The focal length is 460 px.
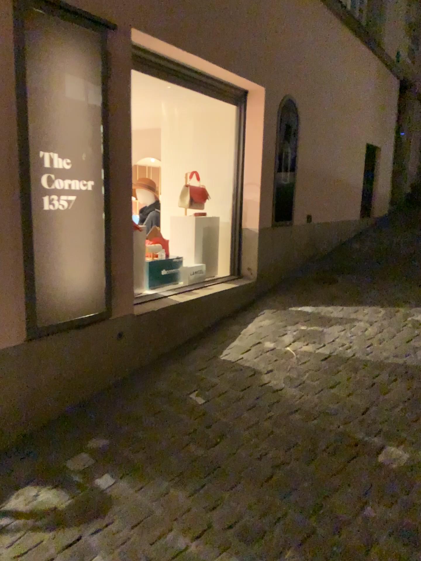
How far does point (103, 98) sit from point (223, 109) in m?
1.73

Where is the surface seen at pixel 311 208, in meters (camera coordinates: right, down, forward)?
(1.00, -0.65, 4.55)

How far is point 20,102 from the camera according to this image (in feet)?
6.04

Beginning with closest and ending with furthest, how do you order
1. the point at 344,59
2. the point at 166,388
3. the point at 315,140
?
the point at 166,388 < the point at 315,140 < the point at 344,59

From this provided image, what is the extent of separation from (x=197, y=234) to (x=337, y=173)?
2066 millimetres

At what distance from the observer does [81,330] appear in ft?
7.45

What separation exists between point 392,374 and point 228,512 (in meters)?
1.28

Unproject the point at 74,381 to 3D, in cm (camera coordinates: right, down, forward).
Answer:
(-66, 53, 228)

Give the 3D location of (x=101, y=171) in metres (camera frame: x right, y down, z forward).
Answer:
(-0.53, -0.51, 2.27)

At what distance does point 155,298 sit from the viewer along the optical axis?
2.92 metres

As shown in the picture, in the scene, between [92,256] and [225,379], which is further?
[225,379]

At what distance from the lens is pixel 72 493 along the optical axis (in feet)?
5.56

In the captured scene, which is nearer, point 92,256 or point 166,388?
point 92,256

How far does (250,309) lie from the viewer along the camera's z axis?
3.54 m

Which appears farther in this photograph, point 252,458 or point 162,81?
point 162,81

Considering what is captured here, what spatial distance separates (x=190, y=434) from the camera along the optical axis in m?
2.03

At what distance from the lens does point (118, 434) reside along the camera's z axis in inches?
80.4

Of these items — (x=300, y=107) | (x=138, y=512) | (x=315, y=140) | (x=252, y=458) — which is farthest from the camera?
(x=315, y=140)

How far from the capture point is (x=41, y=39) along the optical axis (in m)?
1.89

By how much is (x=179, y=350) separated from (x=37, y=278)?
3.66ft

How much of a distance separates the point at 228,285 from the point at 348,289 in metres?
1.11

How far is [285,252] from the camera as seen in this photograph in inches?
165

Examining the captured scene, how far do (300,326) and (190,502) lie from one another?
172 centimetres
